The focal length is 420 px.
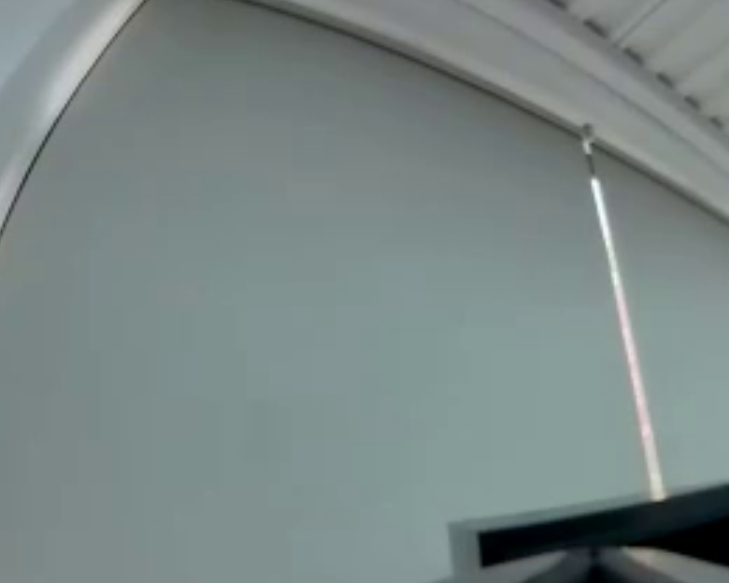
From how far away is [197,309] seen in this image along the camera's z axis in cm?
104.3

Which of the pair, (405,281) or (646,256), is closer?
(405,281)

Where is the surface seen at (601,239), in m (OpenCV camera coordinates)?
(0.943, -0.242, 1.556)

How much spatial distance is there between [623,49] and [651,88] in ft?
0.82

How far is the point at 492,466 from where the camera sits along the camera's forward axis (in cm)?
101.6

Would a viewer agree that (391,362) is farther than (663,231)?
No

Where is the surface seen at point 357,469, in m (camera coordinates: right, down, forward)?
(-0.036, 0.396, 0.954)

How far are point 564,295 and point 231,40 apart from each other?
1.43 m

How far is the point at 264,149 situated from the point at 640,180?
1800 mm

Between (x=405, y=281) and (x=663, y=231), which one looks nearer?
(x=405, y=281)

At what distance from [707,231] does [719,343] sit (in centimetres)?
85.7

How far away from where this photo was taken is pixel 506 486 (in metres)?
1.00

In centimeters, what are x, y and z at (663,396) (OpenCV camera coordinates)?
(107.5, 39.1, 125.7)

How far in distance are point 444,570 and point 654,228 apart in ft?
5.93

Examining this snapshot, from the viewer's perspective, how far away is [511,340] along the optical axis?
1.21 meters

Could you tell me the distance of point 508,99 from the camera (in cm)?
176.7

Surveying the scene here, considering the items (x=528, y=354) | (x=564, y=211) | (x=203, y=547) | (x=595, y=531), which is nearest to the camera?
(x=595, y=531)

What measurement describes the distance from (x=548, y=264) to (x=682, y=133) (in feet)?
4.62

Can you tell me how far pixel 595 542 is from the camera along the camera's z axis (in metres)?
0.31

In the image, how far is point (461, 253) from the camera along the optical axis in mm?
1306

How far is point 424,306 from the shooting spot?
1.19 meters

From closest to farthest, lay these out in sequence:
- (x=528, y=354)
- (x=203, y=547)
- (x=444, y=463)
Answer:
(x=203, y=547)
(x=444, y=463)
(x=528, y=354)

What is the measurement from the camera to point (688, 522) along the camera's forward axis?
296mm
